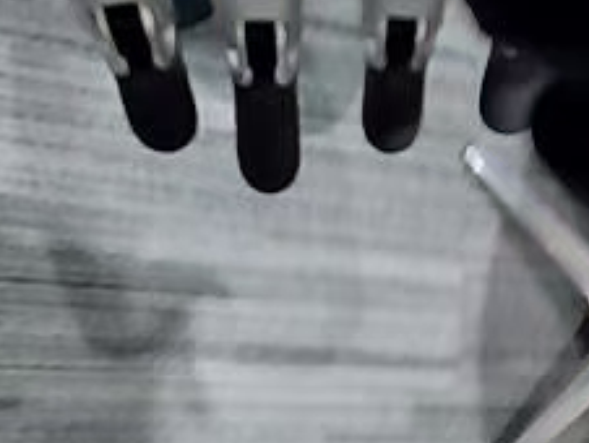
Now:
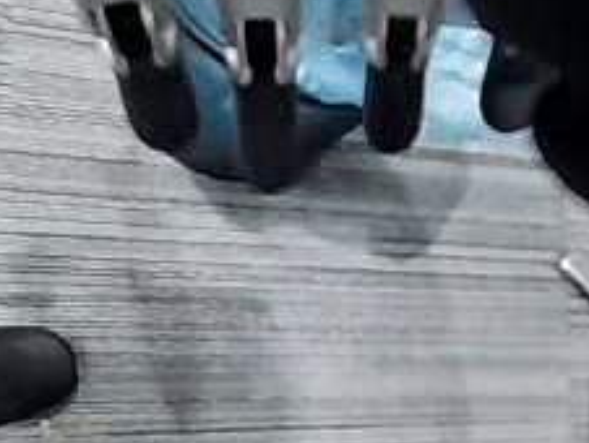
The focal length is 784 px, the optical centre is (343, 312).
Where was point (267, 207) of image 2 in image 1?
hidden
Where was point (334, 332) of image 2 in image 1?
[230, 200]
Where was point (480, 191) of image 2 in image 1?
hidden
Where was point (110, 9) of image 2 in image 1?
on the gripper
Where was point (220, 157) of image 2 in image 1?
out of view
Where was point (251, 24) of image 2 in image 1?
on the gripper
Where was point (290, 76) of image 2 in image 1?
on the gripper
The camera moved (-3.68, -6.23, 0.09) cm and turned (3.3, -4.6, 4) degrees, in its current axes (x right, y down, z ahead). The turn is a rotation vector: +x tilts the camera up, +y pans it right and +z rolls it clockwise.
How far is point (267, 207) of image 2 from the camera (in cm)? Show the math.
Same point in image 1: hidden, so can't triangulate
Estimated depth ≈ 60.8 cm
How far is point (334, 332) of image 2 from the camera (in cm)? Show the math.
Same point in image 1: (230, 200)
Lens distortion: small
Corrected for the turn = (230, 200) rotated by (-3.3, 4.6, -4) degrees = (288, 252)
Shift in y = 252 − 332 = -80 px
Pixels from centre = 252 − 312 = -60 px
Depth = (focal length × move down − pixels from centre × move ahead) / shift = (784 × (-6.23) − (-60) × 0.09) / (-80) = (-4884.32 − (-5.4)) / (-80) = -4878.92 / (-80) = 61.0 cm
